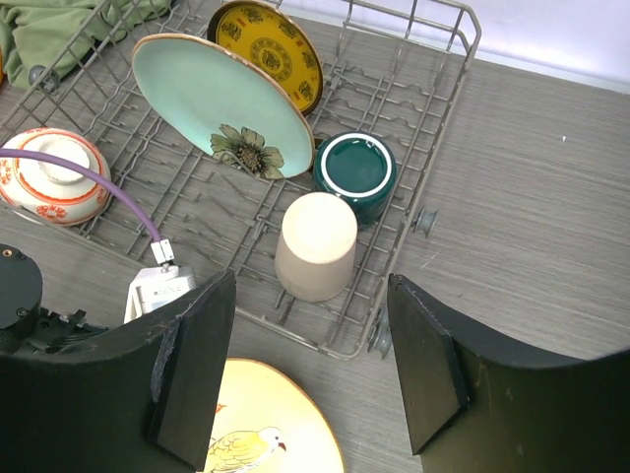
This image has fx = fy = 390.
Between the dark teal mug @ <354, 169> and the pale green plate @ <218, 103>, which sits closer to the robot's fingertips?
The dark teal mug
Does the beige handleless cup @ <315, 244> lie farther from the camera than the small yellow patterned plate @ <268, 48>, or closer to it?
Closer
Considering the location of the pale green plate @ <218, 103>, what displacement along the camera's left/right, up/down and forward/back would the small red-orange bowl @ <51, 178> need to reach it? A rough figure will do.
17cm right; 8cm up; 1cm forward
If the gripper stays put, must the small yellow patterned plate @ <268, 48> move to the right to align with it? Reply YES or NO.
YES
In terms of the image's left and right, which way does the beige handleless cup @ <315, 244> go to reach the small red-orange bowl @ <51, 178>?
Left
